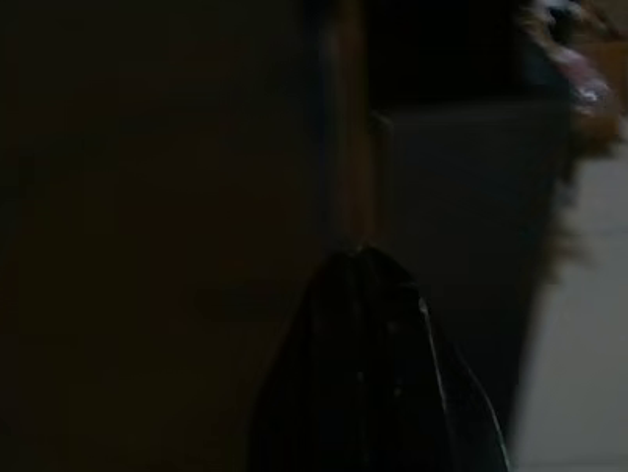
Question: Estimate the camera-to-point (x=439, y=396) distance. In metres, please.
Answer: 0.071 m.

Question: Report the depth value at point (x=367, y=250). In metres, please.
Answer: 0.098 m.

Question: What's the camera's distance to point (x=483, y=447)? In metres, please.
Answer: 0.069 m.

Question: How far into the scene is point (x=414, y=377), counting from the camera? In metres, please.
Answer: 0.073 m.

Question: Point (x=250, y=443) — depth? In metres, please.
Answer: 0.073 m.

